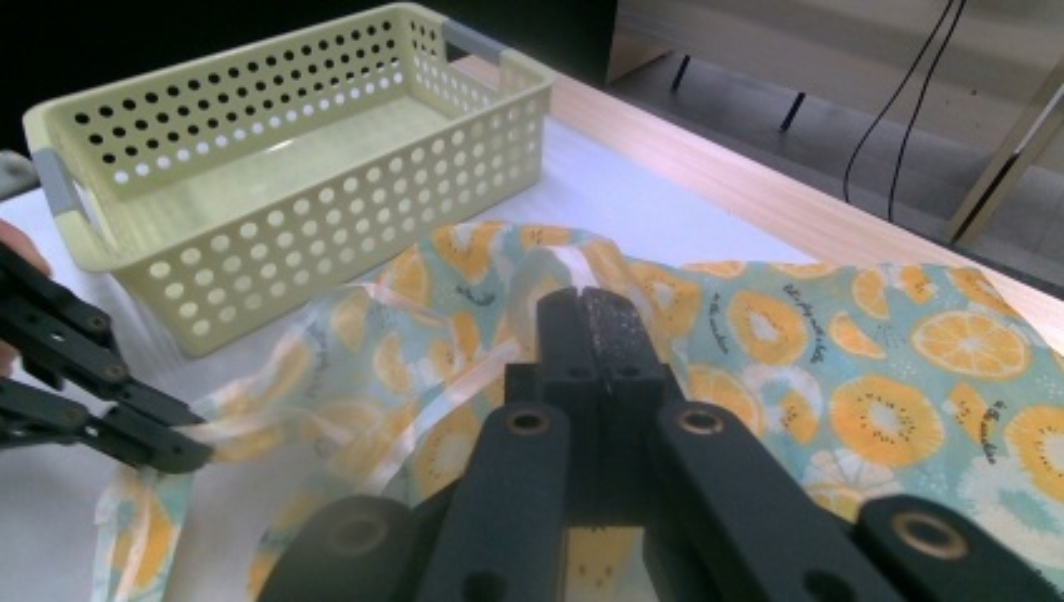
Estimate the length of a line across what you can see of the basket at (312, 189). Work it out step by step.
Actual size ≈ 28.1 cm
Opposite edges: (67, 245), (547, 109)
Size in pixels = √((547 - 67)² + (245 - 109)²) = 499 px
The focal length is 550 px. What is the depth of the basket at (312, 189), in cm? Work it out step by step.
Distance = focal length · actual size / size in pixels = 550 · 28.1 / 499 = 31.0 cm
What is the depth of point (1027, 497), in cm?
23.4
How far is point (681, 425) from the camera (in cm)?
6.9
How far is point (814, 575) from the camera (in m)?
0.046
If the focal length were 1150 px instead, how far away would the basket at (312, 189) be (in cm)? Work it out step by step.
Distance = focal length · actual size / size in pixels = 1150 · 28.1 / 499 = 64.8 cm
